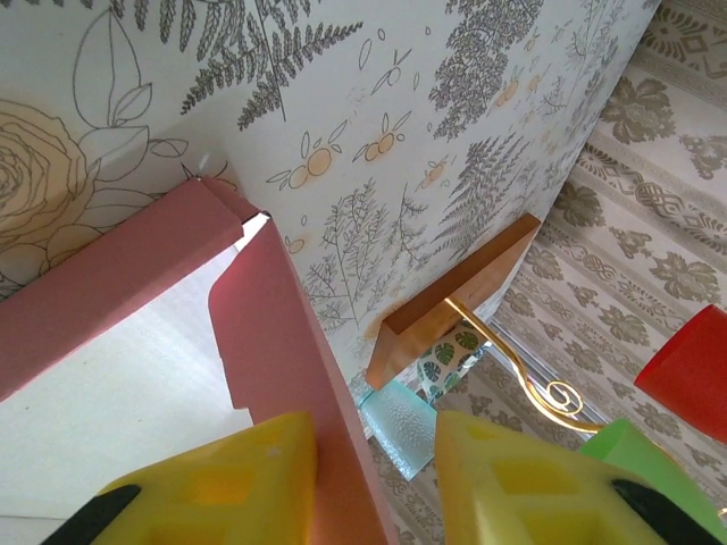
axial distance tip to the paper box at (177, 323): 74 mm.
